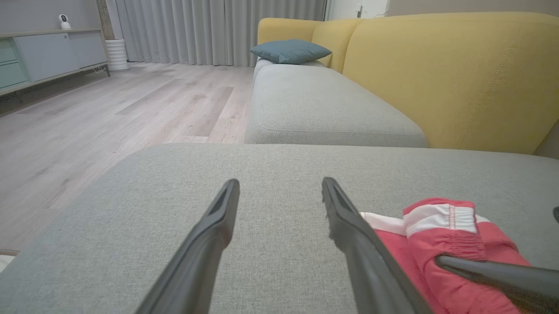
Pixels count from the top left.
- Are the camera and point (342, 30) separated by more than 3 meters?
- No.
- the depth at point (67, 37)? Round it. Reply in plain English.
- The camera is separated from point (67, 37) by 1.8 meters.
- Does point (346, 32) lie farther from the camera than point (381, 114)?
- Yes.
- Work out how far point (136, 119) is from point (381, 114). Round it. Reply in plain English.
- A string stretched from point (136, 119) to point (381, 114) would measure 1.5 meters.
- depth of point (222, 19)
Round it. Reply in plain English.
- As far as I can tell, point (222, 19) is 3.1 meters from the camera.
- Find the distance between point (129, 293) and the camera. Round it. Reply in plain English.
- Point (129, 293) lies at roughly 0.2 meters from the camera.
- the depth at point (136, 119)? Round it. Reply in plain English.
- The scene depth at point (136, 119) is 1.4 meters.
